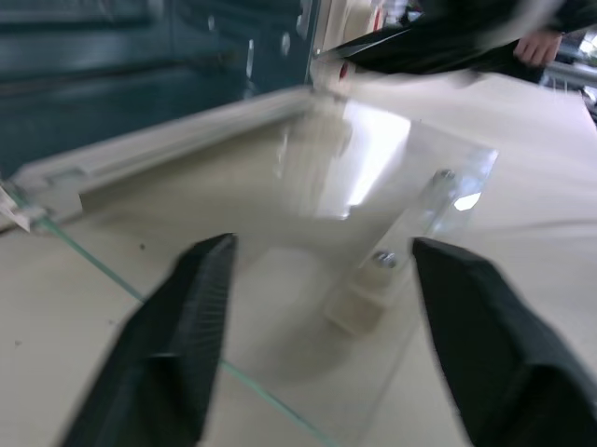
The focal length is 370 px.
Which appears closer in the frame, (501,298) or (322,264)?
(501,298)

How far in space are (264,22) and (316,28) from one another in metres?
0.052

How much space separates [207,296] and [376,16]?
29.5 centimetres

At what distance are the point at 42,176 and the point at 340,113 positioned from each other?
0.292 metres

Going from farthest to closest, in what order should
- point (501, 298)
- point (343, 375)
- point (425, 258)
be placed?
point (343, 375) → point (425, 258) → point (501, 298)

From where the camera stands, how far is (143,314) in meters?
0.067

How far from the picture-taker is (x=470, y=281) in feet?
0.241

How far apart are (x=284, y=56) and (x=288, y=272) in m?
0.238

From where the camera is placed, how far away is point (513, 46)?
17.2 centimetres

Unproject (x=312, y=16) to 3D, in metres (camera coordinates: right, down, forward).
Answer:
(0.012, -0.181, 0.316)

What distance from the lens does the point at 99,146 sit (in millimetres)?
174

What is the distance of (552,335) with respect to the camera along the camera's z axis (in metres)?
0.062

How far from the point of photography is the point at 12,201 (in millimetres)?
160

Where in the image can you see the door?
(354, 186)

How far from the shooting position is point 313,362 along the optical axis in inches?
6.01

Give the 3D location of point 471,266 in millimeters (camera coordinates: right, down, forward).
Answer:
(36, 9, 76)

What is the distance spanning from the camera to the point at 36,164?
0.156 meters

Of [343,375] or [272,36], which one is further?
[272,36]
